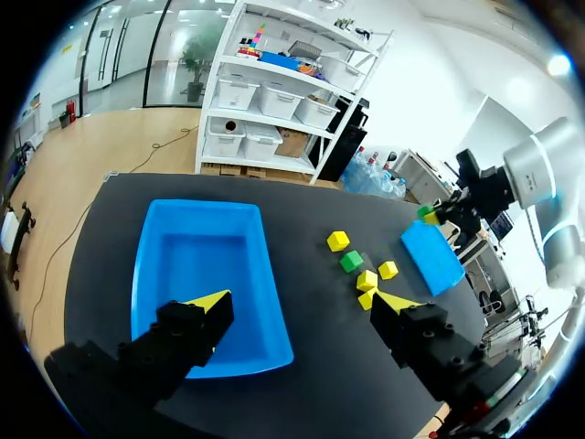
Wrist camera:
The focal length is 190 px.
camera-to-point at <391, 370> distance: 0.250 meters
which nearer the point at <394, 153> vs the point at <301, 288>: the point at <301, 288>
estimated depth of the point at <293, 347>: 0.236 meters
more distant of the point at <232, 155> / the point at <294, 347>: the point at <232, 155>
